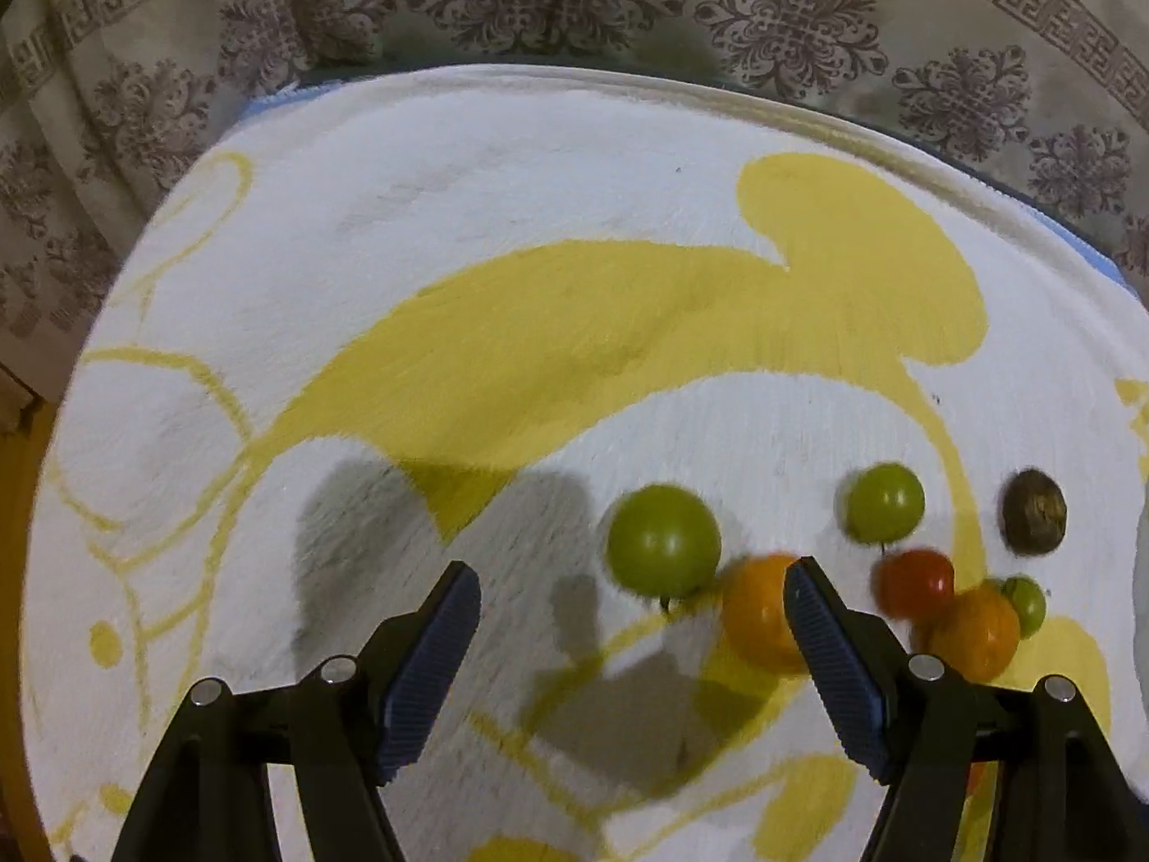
**Which edge should a side-to-side scan start from, right or left, if the dark brown fruit near (1031,501) is meant to come after the green tomato near (661,549)?**
Left.

**If the arm reached for the image centre instead of the dark brown fruit near (1031,501), which way would it be off from the dark brown fruit near (1031,501), right or left?**
Left.

